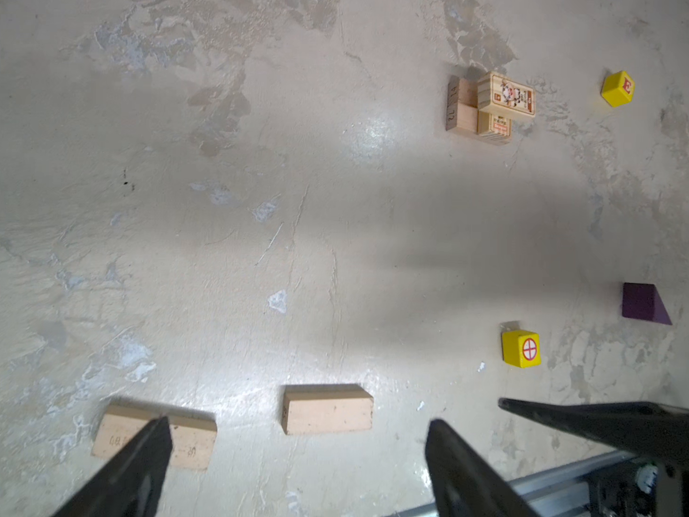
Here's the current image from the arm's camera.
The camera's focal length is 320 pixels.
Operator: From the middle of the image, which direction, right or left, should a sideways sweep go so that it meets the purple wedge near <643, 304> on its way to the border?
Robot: Right.
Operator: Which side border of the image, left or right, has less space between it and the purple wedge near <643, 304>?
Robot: Right.
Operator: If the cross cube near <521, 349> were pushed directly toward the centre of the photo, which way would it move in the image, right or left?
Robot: Left.
